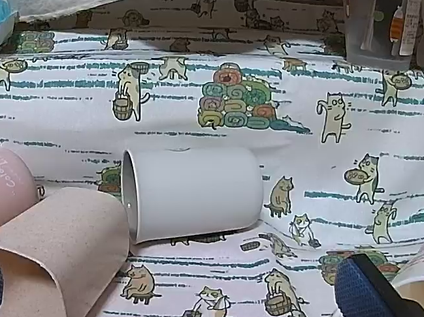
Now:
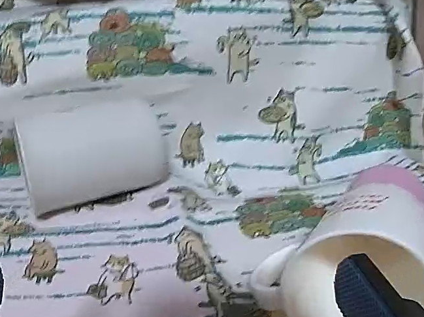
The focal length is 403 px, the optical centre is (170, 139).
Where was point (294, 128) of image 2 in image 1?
[375, 191]
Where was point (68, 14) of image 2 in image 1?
[185, 62]
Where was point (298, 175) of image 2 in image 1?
[373, 235]
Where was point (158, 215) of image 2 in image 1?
[249, 256]
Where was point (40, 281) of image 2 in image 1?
[137, 301]
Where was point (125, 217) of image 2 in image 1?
[219, 255]
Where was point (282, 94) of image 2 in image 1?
[367, 159]
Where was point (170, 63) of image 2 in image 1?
[273, 119]
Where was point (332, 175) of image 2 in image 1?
[403, 237]
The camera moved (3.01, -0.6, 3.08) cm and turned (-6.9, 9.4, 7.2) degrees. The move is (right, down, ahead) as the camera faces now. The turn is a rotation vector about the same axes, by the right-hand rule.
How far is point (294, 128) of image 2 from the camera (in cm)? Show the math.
In image 1: (375, 191)
Lens distortion: too large to triangulate
Estimated depth ~ 38.3 cm
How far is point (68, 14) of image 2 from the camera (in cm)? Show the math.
In image 1: (185, 62)
Lens distortion: too large to triangulate
Estimated depth ~ 32.4 cm
